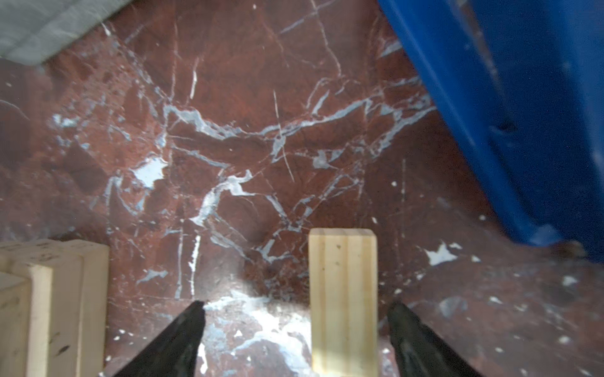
Question: What is the lateral distance, with direction, from the gripper tips to the blue bin @ (522, 113)? (Unit: centimeters) Answer in JSON. Use signs: + is right.
Answer: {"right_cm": 7.4}

Question: wrist view, how much up or down to line the jaws with the blue bin @ (522, 113)? (Unit: centimeters) Answer in JSON. Count down as positive.
Answer: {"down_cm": -7.7}

Question: What's the distance to the blue bin @ (522, 113) from the camera position? (Unit: centimeters) Answer in JSON.
Answer: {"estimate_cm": 6.7}

